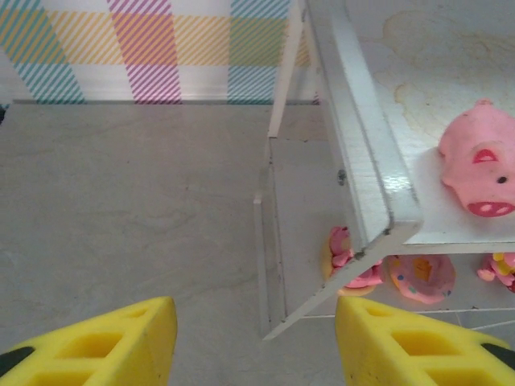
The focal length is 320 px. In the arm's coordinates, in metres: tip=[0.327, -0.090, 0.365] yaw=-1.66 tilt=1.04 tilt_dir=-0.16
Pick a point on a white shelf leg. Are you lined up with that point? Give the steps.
White shelf leg: at (294, 32)
Spot straight below the gripper: (219, 377)
Offset right in the picture ≈ 0.039 m
Offset up in the picture ≈ 0.224 m
Picture right, in the arm's axes = (cos(yaw), sin(yaw)) = (cos(-1.66), sin(-1.66)) = (-0.089, -0.996)
Picture up, in the arm's axes = (-sin(yaw), cos(yaw)) = (0.996, -0.089)
Move = offset right · picture right + offset up · picture up = 0.039 · (-0.089, -0.996) + 0.224 · (0.996, -0.089) = (0.220, -0.059) m
Target = tip + move = (0.327, -0.090) + (0.220, -0.059) = (0.547, -0.149) m
Distance to move = √(0.220² + (-0.059)²) = 0.228 m
Lined up (within 0.02 m)? 0.228 ≥ 0.02, so no
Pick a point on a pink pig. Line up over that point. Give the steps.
Pink pig: at (476, 146)
Spot straight below the gripper: (219, 377)
Offset right in the picture ≈ 0.085 m
Offset up in the picture ≈ 0.060 m
Picture right, in the arm's axes = (cos(yaw), sin(yaw)) = (cos(-1.66), sin(-1.66)) = (-0.089, -0.996)
Picture up, in the arm's axes = (-sin(yaw), cos(yaw)) = (0.996, -0.089)
Move = offset right · picture right + offset up · picture up = 0.085 · (-0.089, -0.996) + 0.060 · (0.996, -0.089) = (0.052, -0.090) m
Target = tip + move = (0.327, -0.090) + (0.052, -0.090) = (0.379, -0.180) m
Distance to move = √(0.052² + (-0.090)²) = 0.104 m
Already lined up (within 0.02 m)? 0.104 ≥ 0.02, so no
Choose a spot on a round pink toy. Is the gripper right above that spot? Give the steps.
Round pink toy: at (424, 277)
Spot straight below the gripper: (219, 377)
Offset right in the picture ≈ 0.178 m
Offset up in the picture ≈ 0.070 m
Picture right, in the arm's axes = (cos(yaw), sin(yaw)) = (cos(-1.66), sin(-1.66)) = (-0.089, -0.996)
Picture up, in the arm's axes = (-sin(yaw), cos(yaw)) = (0.996, -0.089)
Move = offset right · picture right + offset up · picture up = 0.178 · (-0.089, -0.996) + 0.070 · (0.996, -0.089) = (0.054, -0.184) m
Target = tip + move = (0.327, -0.090) + (0.054, -0.184) = (0.381, -0.274) m
Distance to move = √(0.054² + (-0.184)²) = 0.192 m
Lined up (within 0.02 m)? 0.192 ≥ 0.02, so no
